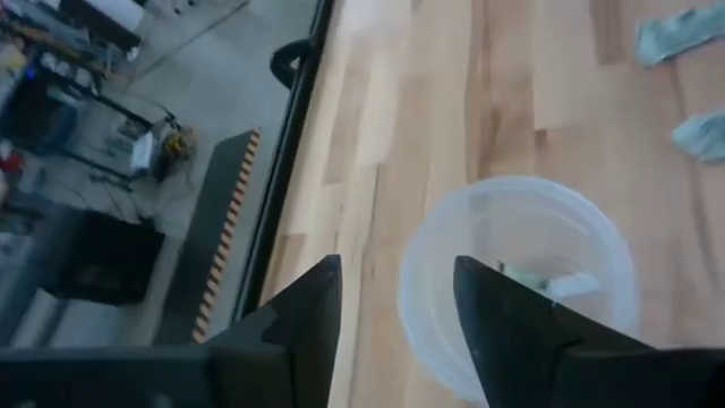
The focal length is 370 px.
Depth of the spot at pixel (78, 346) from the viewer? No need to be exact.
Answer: 254cm.
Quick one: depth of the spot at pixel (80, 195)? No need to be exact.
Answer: Roughly 326cm.
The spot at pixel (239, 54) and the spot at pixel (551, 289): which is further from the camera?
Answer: The spot at pixel (239, 54) is more distant.
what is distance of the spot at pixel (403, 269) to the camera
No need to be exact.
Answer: It's roughly 20cm from the lens.
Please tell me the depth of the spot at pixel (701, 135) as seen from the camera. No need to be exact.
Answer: Around 21cm.
